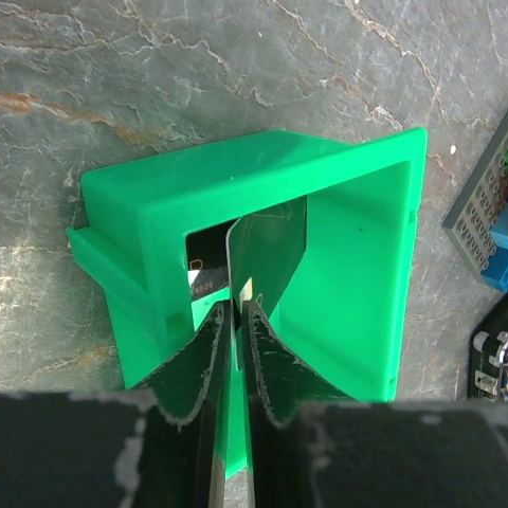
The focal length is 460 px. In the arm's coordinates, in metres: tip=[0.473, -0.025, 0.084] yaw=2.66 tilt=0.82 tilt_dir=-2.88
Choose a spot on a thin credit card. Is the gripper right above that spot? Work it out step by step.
Thin credit card: at (265, 249)
Spot straight below the gripper: (136, 252)
Error right in the image ≈ 0.035 m
Error up in the image ≈ 0.006 m
Image right, in the arm's axes = (cos(yaw), sin(yaw)) = (cos(2.66), sin(2.66)) = (-0.886, 0.463)
Image up, in the arm's axes = (-sin(yaw), cos(yaw)) = (-0.463, -0.886)
Move = error right × image right + error up × image up = 0.035 × (-0.886, 0.463) + 0.006 × (-0.463, -0.886) = (-0.034, 0.011) m
New position = tip + move = (0.473, -0.025) + (-0.034, 0.011) = (0.439, -0.014) m
Length of the move = √((-0.034)² + 0.011²) = 0.036 m
Lined up (within 0.02 m)? 0.036 ≥ 0.02, so no
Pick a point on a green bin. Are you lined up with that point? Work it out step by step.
Green bin: at (358, 254)
Spot straight below the gripper: (136, 252)
Error right in the image ≈ 0.081 m
Error up in the image ≈ -0.003 m
Image right, in the arm's axes = (cos(yaw), sin(yaw)) = (cos(2.66), sin(2.66)) = (-0.886, 0.463)
Image up, in the arm's axes = (-sin(yaw), cos(yaw)) = (-0.463, -0.886)
Move = error right × image right + error up × image up = 0.081 × (-0.886, 0.463) + (-0.003) × (-0.463, -0.886) = (-0.070, 0.040) m
New position = tip + move = (0.473, -0.025) + (-0.070, 0.040) = (0.403, 0.015) m
Length of the move = √((-0.070)² + 0.040²) = 0.081 m
Lined up (within 0.02 m)? 0.081 ≥ 0.02, so no
